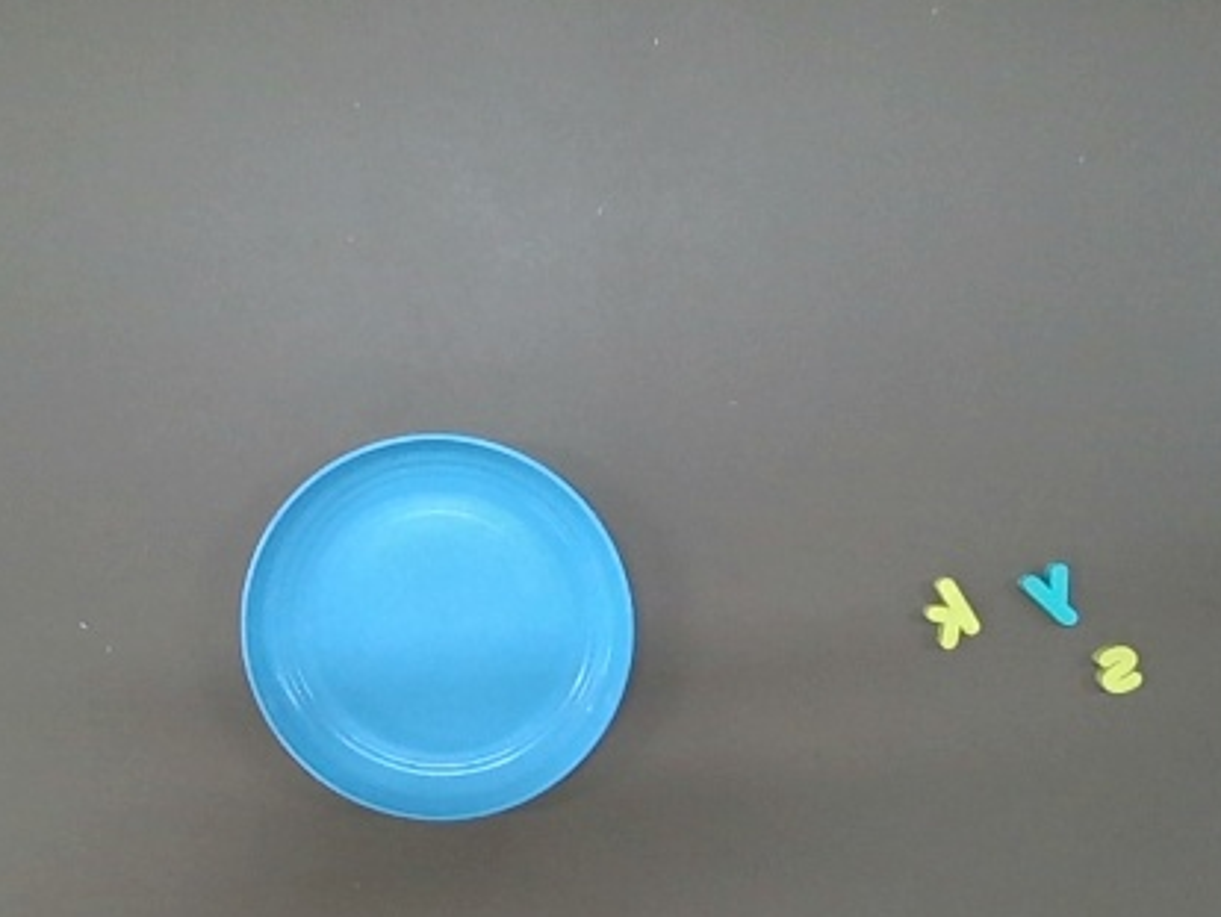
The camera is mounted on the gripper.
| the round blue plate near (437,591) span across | 19.6 cm |
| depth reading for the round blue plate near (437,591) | 59.2 cm |
